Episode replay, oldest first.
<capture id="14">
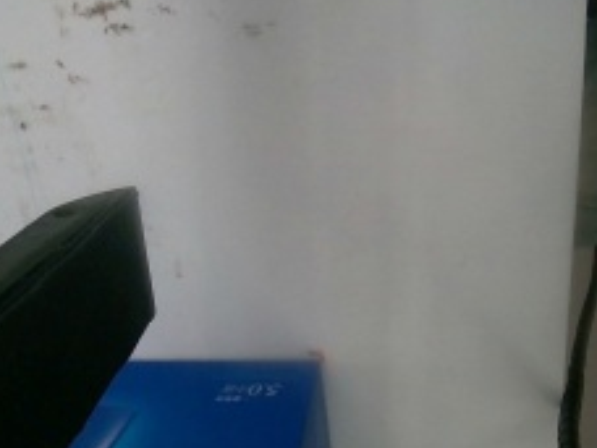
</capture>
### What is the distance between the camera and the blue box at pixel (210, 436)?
About 294 millimetres.

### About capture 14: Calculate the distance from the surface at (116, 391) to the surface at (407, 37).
About 247 millimetres.

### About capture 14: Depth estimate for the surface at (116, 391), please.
About 335 millimetres.

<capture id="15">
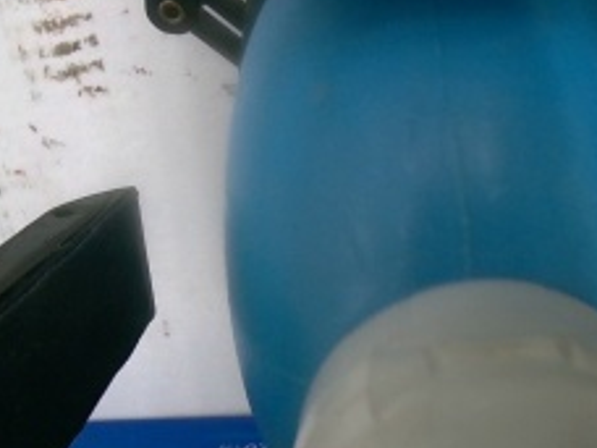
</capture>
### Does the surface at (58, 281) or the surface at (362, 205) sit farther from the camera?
The surface at (58, 281).

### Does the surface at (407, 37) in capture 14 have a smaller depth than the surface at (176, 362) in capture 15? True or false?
True.

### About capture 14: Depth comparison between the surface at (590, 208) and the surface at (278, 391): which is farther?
The surface at (590, 208).

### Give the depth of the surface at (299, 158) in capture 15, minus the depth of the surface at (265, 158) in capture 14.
-228 millimetres.

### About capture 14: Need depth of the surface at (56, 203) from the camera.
About 332 millimetres.

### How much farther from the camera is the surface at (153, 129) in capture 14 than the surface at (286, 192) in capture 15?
232 millimetres.

